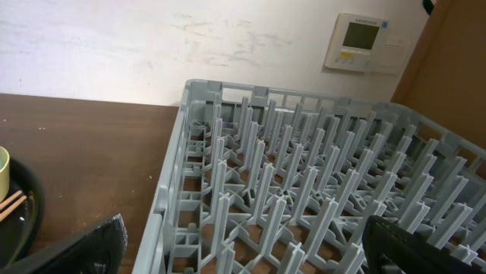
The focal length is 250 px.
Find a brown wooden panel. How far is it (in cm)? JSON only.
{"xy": [456, 61], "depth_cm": 51.8}
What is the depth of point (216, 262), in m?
0.255
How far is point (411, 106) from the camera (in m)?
0.627
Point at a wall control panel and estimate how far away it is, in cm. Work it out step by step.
Position in the image: (357, 39)
Edge pixels: (359, 70), (365, 16)
Size in pixels = √((365 − 359)² + (70 − 16)²) = 54 px
Actual size ≈ 12.5 cm
Depth = focal length × actual size ÷ size in pixels = 250 × 12.5 ÷ 54 = 57.9 cm
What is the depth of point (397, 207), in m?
0.377
